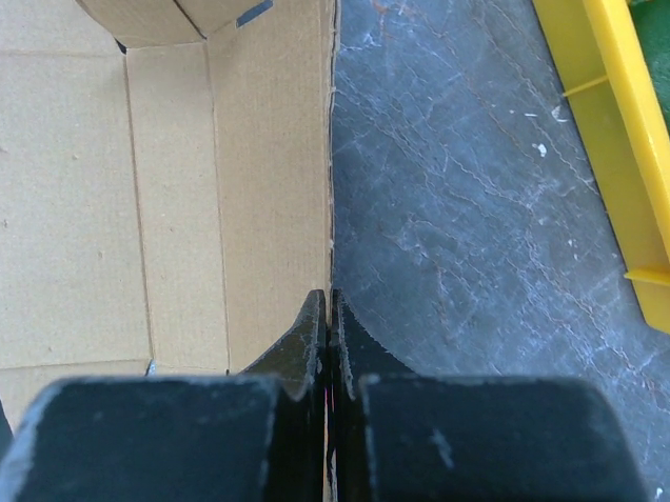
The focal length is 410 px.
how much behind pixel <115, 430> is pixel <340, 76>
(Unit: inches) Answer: 8
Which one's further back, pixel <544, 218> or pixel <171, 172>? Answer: pixel <544, 218>
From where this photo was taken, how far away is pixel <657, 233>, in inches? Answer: 9
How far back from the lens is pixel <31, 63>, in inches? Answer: 9
